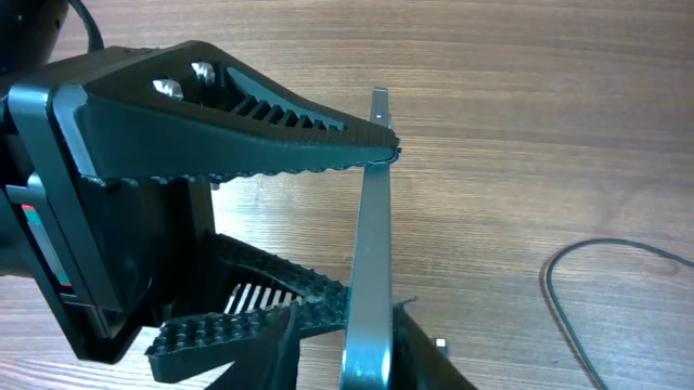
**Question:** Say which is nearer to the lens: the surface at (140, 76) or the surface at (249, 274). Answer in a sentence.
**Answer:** The surface at (140, 76) is closest.

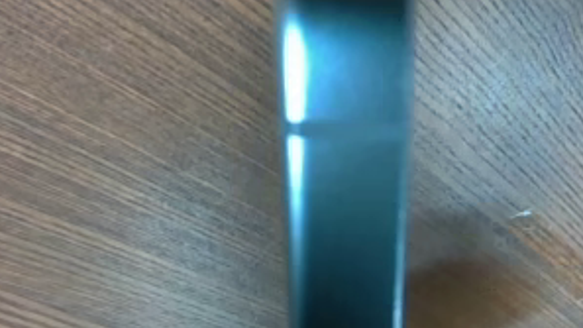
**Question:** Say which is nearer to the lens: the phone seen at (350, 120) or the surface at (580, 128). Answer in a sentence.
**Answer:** The phone seen at (350, 120) is closest.

